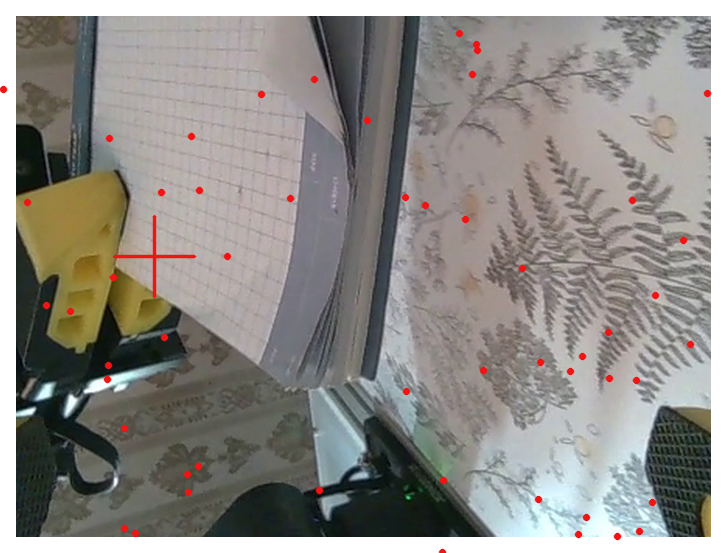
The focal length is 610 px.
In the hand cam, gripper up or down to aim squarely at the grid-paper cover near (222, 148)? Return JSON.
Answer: {"answer": "up"}
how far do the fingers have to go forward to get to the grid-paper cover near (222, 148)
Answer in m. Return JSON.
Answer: {"answer_m": 0.083}
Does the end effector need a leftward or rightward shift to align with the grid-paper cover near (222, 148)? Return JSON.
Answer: {"answer": "left"}
